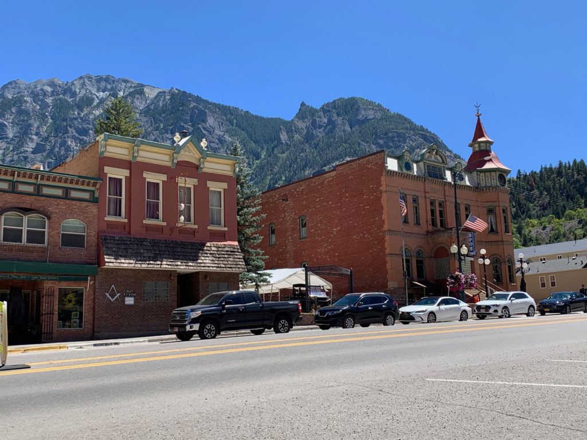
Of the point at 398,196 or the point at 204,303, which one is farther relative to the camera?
the point at 398,196

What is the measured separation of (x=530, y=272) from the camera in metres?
72.6

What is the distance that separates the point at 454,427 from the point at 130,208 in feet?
76.6

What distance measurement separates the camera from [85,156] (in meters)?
28.7

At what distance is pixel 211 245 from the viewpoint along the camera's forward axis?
29.5m

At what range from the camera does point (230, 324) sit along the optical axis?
67.4ft

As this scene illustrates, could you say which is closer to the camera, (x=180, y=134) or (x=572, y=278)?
(x=180, y=134)

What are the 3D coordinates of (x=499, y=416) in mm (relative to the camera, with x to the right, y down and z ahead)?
(2451, 2348, 6844)

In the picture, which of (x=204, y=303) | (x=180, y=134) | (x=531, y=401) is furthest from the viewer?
(x=180, y=134)

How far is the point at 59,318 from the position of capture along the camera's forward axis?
24656 millimetres

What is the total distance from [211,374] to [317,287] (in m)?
25.1

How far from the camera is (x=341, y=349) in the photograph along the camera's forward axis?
1413 centimetres

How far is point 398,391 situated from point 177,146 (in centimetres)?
2273

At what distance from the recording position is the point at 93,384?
9.56 meters

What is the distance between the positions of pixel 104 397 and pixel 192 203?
71.5ft

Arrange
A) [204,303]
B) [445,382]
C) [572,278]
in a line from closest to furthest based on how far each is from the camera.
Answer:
[445,382], [204,303], [572,278]

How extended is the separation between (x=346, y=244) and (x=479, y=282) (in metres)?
11.4

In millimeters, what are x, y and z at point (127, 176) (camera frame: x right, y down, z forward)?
(-8043, -2098, 27812)

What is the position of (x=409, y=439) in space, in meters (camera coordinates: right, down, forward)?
(1.20, 2.28, 5.96)

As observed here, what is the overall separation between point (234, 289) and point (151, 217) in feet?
18.3

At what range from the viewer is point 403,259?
1625 inches

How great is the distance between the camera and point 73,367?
1172 cm

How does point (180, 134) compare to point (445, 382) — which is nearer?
point (445, 382)
